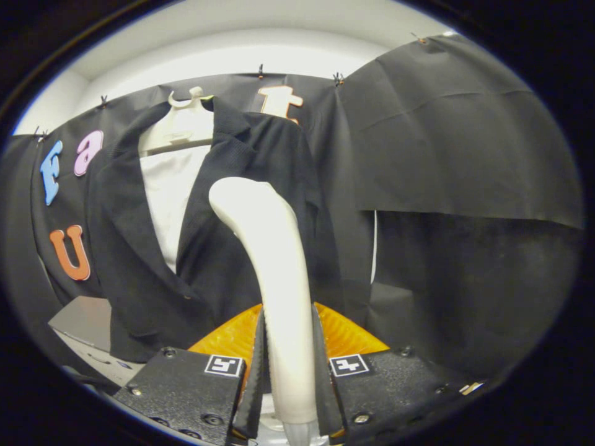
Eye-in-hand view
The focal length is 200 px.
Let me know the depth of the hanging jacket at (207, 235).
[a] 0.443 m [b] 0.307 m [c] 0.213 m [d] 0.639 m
[c]
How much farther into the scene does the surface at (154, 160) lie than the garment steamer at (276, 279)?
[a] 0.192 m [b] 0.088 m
[b]
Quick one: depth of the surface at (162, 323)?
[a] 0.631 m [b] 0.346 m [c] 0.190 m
[c]
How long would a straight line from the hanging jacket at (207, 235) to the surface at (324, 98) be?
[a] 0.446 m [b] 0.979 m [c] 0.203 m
[b]
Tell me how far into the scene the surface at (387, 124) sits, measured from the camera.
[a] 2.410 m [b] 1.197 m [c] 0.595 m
[c]
